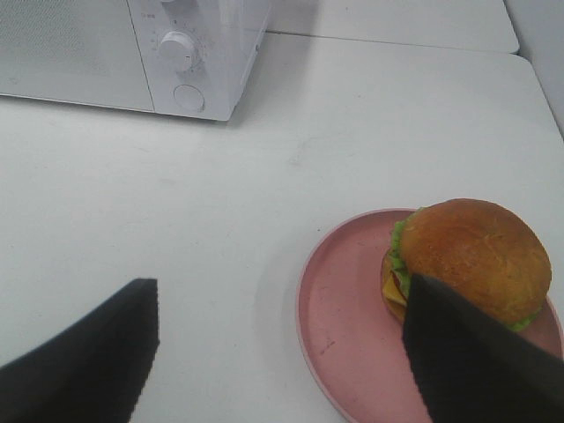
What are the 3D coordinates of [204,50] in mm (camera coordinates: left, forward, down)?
(82, 465, -151)

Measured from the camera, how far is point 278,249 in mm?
432

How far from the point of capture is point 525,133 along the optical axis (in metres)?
0.558

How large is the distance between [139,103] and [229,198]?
17.4 cm

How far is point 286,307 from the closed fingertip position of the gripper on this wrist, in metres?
0.280

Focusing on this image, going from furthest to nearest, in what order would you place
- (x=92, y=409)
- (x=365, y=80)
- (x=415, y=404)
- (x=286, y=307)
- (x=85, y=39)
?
(x=365, y=80) → (x=85, y=39) → (x=286, y=307) → (x=415, y=404) → (x=92, y=409)

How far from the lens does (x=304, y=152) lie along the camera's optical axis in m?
0.525

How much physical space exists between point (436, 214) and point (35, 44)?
458 mm

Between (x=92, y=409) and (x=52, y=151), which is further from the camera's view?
(x=52, y=151)

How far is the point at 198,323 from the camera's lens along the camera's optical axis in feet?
1.248

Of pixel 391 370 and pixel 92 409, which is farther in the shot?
pixel 391 370

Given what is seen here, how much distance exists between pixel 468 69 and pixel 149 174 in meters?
0.476

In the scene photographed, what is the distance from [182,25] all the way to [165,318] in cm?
28.5

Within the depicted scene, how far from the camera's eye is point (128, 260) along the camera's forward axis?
0.421 metres

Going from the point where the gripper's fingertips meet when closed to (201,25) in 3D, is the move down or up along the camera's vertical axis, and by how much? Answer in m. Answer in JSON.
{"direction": "up", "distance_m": 0.201}

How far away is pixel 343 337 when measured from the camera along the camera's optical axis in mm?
369

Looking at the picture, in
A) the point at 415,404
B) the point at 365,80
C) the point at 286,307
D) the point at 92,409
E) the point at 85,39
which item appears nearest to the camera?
the point at 92,409

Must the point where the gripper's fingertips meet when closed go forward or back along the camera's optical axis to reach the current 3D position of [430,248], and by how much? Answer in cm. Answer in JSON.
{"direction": "forward", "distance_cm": 20.4}

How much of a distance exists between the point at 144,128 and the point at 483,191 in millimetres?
406

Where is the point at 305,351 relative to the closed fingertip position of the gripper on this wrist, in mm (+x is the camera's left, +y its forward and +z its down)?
(-18, 222, 91)

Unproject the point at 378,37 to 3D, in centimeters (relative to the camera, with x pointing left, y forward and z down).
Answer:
(-15.3, 70.3, -24.9)

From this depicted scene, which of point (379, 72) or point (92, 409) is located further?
point (379, 72)

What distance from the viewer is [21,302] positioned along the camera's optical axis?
0.392 meters

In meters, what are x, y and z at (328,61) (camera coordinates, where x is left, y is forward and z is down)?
(-0.069, 0.657, -0.197)

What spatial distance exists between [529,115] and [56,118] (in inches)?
23.87

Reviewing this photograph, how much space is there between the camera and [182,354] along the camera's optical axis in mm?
363

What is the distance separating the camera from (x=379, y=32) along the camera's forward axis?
0.713 m
